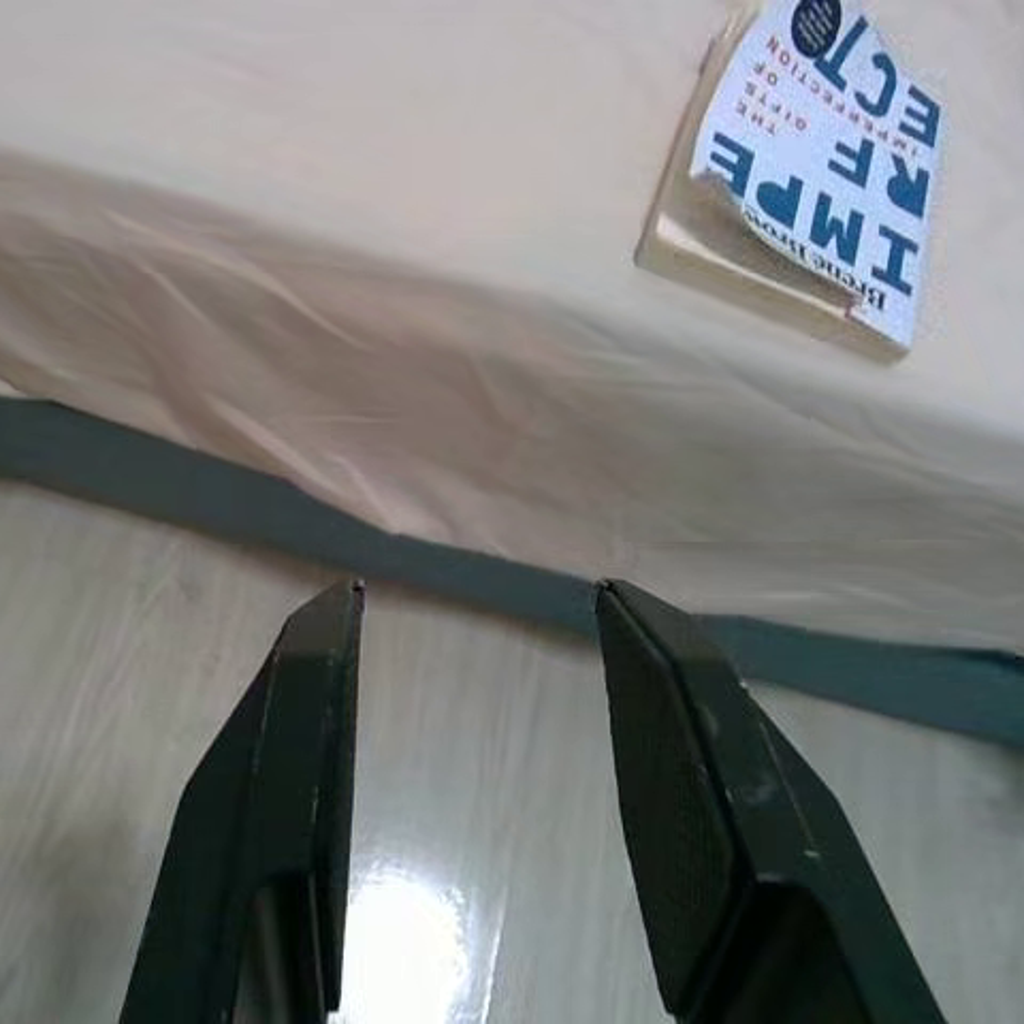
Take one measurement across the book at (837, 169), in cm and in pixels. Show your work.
Physical span ≈ 14.8 cm
Endpoints: (685, 111), (933, 207)
Apparent span = √((933 − 685)² + (207 − 111)²) = 266 px
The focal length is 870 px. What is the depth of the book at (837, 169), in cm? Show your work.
Distance from the camera = focal length × physical span / apparent span = 870 × 14.8 / 266 = 48.4 cm
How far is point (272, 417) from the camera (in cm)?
55.6
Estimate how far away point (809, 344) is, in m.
0.45
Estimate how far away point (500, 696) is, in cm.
75.0
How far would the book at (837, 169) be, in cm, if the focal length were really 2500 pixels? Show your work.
Distance from the camera = focal length × physical span / apparent span = 2500 × 14.8 / 266 = 139.1 cm
